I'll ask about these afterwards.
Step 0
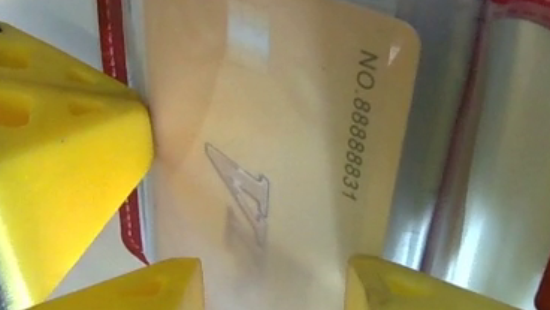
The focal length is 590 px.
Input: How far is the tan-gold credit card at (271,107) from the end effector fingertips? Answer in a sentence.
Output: The separation between the fingertips and the tan-gold credit card at (271,107) measures 1.1 inches.
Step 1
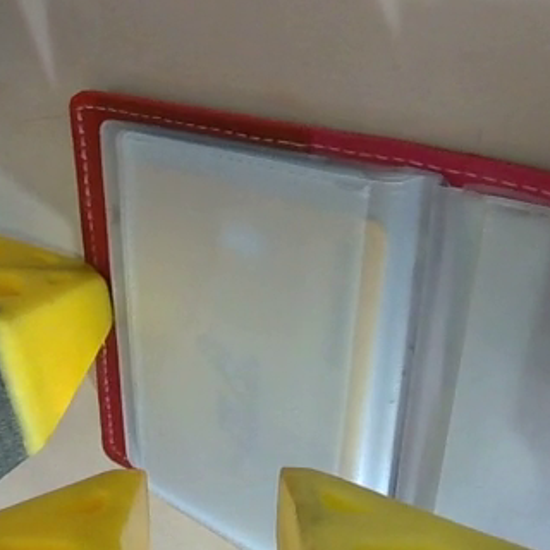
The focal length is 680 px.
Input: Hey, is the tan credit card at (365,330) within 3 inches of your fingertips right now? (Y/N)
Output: Y
